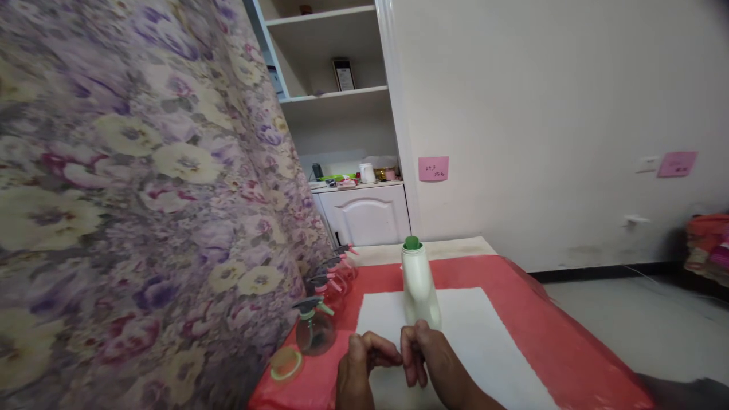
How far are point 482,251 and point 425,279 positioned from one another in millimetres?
522

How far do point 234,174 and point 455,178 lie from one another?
795mm

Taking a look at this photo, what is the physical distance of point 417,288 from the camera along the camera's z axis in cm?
40.4

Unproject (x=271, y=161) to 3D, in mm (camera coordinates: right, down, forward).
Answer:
(-320, -206, 704)

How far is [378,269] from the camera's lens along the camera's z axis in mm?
775

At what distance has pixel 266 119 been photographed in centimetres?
67.8

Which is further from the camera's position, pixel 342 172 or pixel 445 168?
pixel 342 172

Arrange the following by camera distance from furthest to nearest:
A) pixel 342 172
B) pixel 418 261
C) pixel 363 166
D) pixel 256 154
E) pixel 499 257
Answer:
pixel 342 172 > pixel 363 166 > pixel 499 257 > pixel 256 154 > pixel 418 261

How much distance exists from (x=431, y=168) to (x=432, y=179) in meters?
0.066

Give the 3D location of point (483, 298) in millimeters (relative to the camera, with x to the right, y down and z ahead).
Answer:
(353, 368, 514)

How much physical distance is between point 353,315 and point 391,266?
0.276 meters

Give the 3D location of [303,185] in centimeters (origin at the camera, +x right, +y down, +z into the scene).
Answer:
(-24.0, -10.5, 79.3)

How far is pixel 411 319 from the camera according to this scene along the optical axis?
444mm

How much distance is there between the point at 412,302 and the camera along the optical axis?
416 mm

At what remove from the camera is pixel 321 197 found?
0.953 metres

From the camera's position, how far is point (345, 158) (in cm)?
123.4

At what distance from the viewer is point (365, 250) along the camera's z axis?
906 mm

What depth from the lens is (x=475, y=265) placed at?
0.685m

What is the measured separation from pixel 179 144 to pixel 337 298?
0.607 metres

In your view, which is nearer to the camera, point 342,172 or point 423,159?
point 423,159

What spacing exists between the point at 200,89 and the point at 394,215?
802mm

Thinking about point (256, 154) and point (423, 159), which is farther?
point (423, 159)

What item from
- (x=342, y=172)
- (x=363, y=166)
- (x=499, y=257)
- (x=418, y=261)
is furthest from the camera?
(x=342, y=172)
